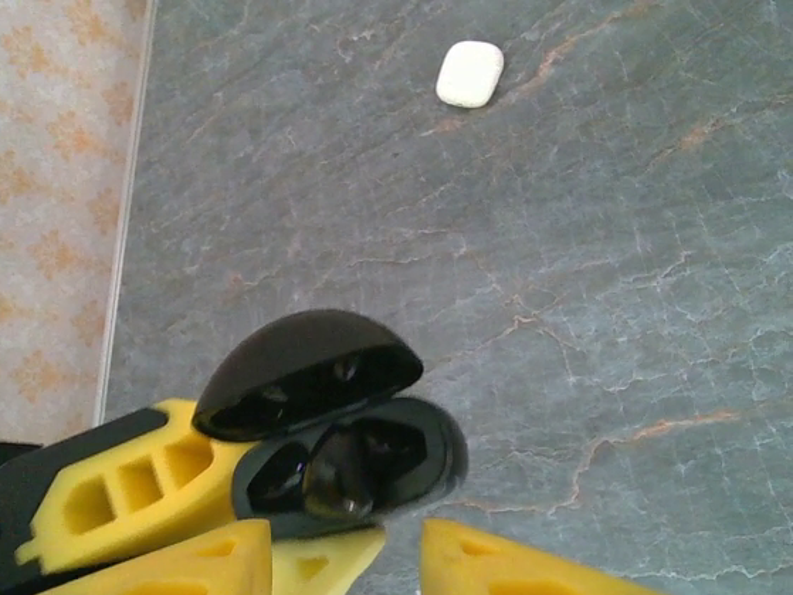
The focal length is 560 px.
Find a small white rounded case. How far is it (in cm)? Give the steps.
Location: (470, 74)
Edges: (443, 64), (497, 84)
Span in pixels = sqrt((497 - 443)^2 + (84 - 64)^2) = 58 px
True span: about 4.4 cm
Depth = focal length * true span / span in pixels = 560 * 4.4 / 58 = 42.5 cm
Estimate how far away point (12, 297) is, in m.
0.609
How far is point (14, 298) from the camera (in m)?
0.612
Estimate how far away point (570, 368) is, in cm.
36.0
